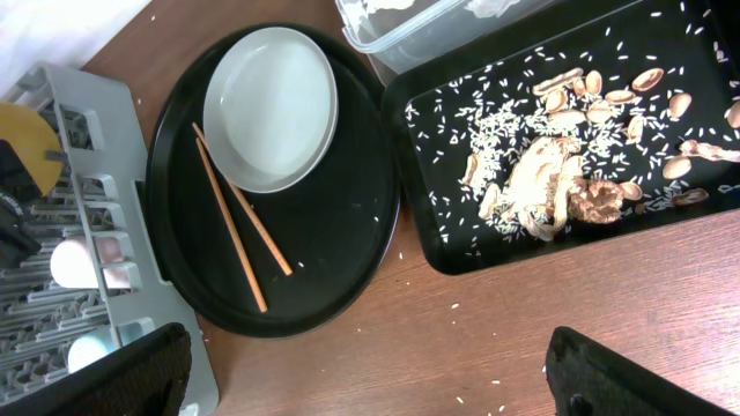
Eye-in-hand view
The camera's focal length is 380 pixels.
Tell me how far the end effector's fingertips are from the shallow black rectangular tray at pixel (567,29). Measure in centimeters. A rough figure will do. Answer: Roughly 34 centimeters.
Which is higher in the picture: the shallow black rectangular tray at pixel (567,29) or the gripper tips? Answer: The shallow black rectangular tray at pixel (567,29).
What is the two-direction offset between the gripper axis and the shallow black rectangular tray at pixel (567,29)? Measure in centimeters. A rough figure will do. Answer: 17 centimeters to the right, then 8 centimeters up.
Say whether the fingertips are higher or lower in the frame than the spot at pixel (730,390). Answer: Higher.
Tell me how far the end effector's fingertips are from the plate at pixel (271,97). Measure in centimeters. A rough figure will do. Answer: Roughly 40 centimeters.
